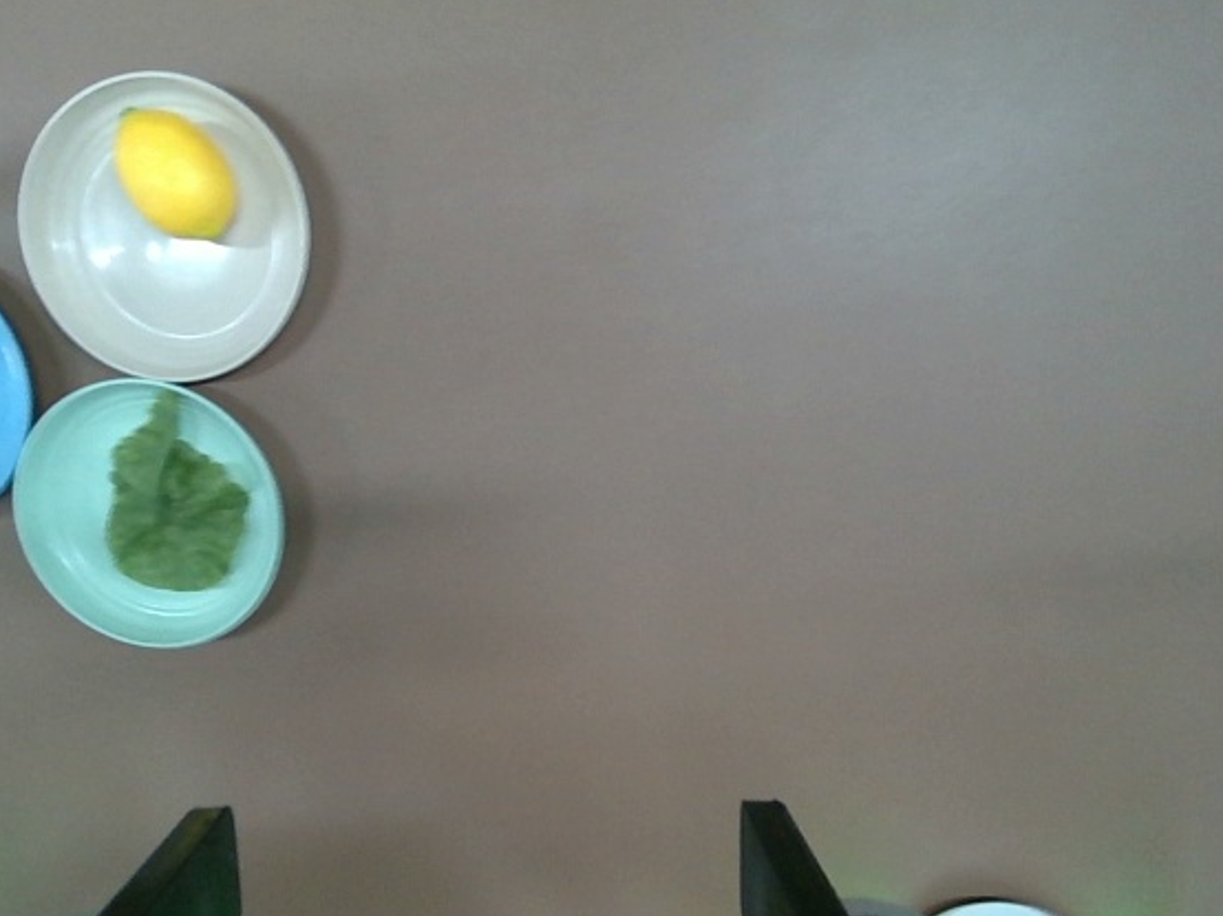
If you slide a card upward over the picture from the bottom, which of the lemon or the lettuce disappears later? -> the lemon
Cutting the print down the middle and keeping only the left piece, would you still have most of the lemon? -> yes
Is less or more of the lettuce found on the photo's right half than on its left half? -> less
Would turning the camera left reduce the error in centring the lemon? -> yes
